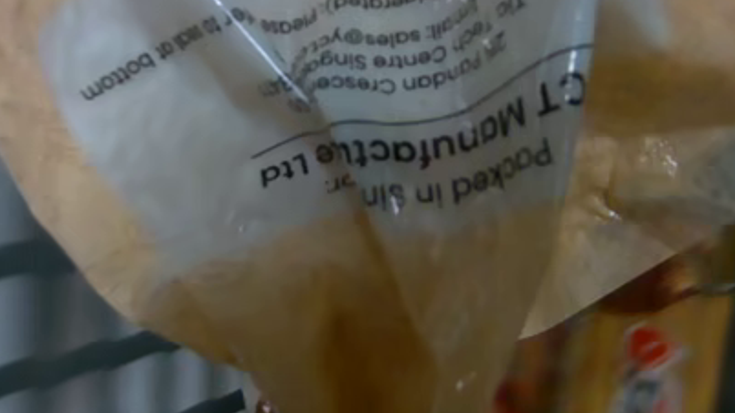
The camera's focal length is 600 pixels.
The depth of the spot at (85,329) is 20 cm.
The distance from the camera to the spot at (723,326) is 24 cm.
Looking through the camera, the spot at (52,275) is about 19 cm away.
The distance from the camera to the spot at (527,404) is 27 cm.
